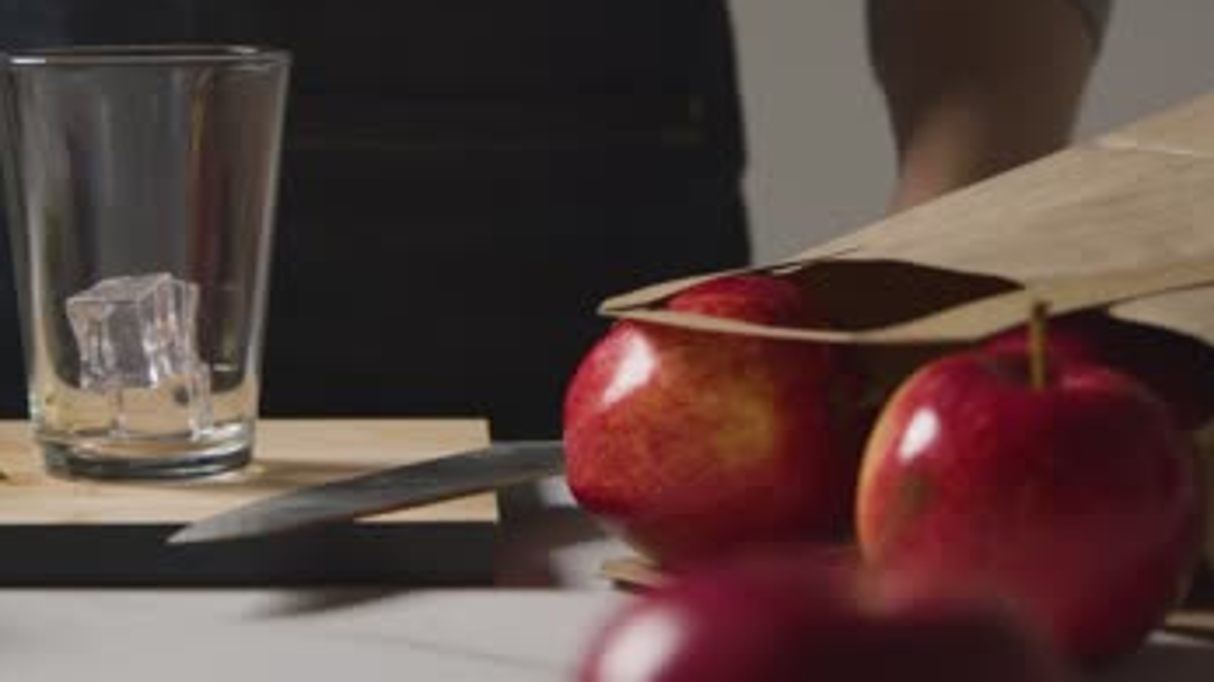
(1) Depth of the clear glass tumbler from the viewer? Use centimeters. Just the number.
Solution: 118.7
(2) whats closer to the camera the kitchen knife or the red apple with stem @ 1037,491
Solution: red apple with stem
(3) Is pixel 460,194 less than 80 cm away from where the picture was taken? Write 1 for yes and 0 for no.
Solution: 0
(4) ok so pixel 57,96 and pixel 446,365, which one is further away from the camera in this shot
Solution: pixel 446,365
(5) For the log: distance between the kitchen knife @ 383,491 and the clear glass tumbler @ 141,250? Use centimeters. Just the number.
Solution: 11.4
